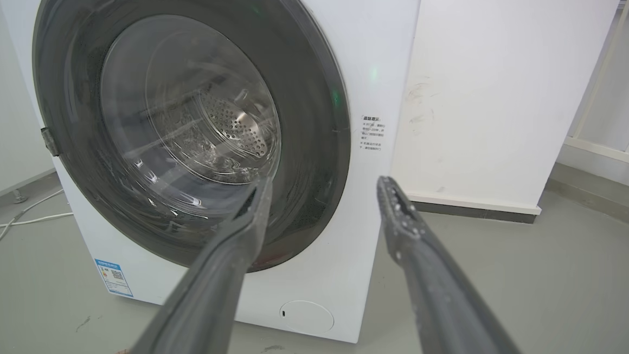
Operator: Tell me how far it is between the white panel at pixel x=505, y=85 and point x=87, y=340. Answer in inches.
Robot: ~51.1 inches
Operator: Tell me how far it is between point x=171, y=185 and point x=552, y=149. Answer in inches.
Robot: ~44.1 inches
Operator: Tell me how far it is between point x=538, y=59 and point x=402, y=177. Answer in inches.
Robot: ~21.6 inches
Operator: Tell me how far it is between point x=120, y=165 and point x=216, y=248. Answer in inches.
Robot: ~18.8 inches
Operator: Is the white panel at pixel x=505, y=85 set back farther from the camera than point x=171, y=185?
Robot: yes
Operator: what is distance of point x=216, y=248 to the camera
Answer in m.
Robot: ~0.081 metres
